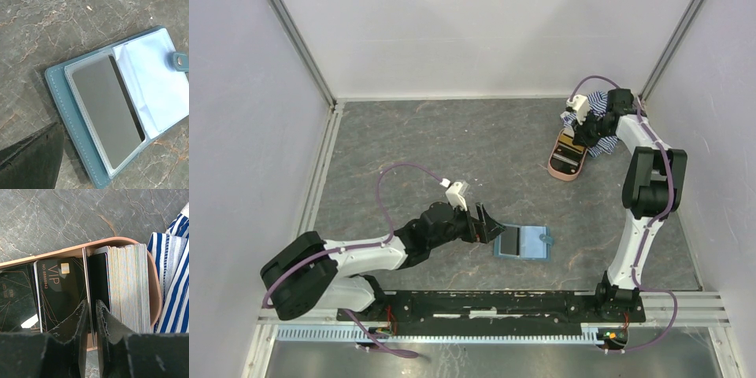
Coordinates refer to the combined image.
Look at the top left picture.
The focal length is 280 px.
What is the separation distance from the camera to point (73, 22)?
247 millimetres

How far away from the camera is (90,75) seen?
23.2 cm

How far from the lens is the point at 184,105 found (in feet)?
0.943

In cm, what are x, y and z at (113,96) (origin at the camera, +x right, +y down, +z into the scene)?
(1.8, 0.2, 24.5)

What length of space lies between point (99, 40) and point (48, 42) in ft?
0.165

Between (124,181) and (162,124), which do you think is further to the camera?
(162,124)

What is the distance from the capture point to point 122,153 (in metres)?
0.240

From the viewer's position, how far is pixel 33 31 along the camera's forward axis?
22.6 centimetres

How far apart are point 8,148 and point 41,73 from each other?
0.394 ft

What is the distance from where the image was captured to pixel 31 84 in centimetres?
22.0

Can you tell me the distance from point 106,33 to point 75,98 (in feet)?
0.266

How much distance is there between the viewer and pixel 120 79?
0.255 m

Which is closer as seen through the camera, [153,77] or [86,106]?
[86,106]

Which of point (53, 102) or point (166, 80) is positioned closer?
point (53, 102)

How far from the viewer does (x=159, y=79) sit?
27.6 centimetres

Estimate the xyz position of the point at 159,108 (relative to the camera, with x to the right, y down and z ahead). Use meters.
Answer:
(0.065, 0.014, 0.275)

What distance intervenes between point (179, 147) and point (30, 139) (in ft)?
0.717
